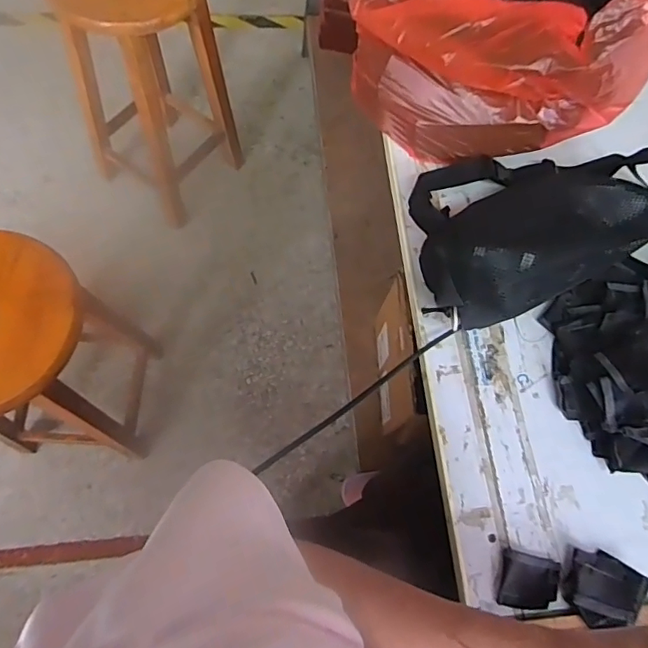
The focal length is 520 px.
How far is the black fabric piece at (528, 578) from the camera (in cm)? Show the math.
Edge pixels: (499, 577), (558, 586)
Physical size ≈ 5.5 cm
Size in the image = √((558 − 499)² + (586 − 577)²) = 60 px
Depth = focal length × physical size ÷ size in the image = 520 × 5.5 ÷ 60 = 47.7 cm
